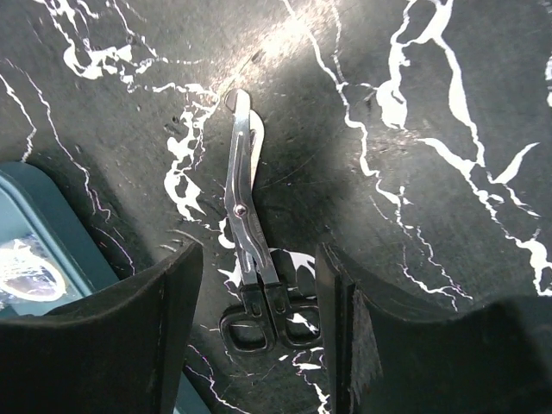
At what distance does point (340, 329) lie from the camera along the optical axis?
0.099m

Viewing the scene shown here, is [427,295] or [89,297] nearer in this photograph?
[89,297]

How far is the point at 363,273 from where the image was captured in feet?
0.339

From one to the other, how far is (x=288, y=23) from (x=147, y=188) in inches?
3.94

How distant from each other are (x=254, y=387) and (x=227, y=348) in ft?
0.122

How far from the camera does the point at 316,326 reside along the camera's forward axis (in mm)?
194

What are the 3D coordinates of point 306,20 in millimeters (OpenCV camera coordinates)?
(12, -78, 138)

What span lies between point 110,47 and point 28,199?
76 millimetres

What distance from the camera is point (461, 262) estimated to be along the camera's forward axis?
0.174 meters

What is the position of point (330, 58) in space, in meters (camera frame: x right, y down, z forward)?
(0.023, -0.064, 0.143)

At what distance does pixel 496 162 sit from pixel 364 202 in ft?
0.204

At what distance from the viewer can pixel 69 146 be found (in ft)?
0.535

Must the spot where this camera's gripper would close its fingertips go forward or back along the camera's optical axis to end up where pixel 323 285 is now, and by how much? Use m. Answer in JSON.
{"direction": "back", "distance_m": 0.021}

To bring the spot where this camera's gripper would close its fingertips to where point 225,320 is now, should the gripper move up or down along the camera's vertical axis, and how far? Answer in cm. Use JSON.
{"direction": "down", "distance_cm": 4.5}

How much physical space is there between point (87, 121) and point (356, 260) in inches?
5.84

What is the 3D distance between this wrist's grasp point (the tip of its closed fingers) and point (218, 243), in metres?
0.036

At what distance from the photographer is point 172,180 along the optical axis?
16.7cm

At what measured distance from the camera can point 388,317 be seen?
0.063 metres

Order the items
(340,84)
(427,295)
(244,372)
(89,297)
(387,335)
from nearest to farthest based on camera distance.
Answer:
(387,335) < (89,297) < (340,84) < (427,295) < (244,372)

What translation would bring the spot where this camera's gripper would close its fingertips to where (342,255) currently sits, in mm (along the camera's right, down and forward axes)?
(32, 0, -27)

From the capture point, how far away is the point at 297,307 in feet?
0.614

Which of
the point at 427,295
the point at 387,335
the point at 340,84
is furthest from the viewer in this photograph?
the point at 427,295

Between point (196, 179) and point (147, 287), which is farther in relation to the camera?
point (196, 179)

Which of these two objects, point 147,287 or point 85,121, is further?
point 85,121

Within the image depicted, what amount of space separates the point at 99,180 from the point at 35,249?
0.047 meters

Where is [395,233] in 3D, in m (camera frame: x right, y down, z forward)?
(0.060, 0.012, 0.170)

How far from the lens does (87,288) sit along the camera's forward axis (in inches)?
6.35
